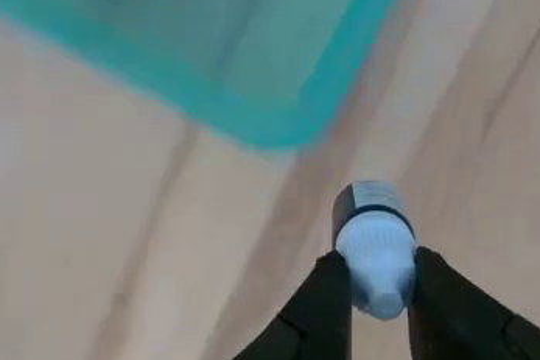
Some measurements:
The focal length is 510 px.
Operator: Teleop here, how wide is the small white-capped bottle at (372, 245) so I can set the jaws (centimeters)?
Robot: 1.5 cm wide.
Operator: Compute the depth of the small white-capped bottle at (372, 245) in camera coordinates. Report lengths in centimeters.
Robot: Estimated at 9.8 cm.
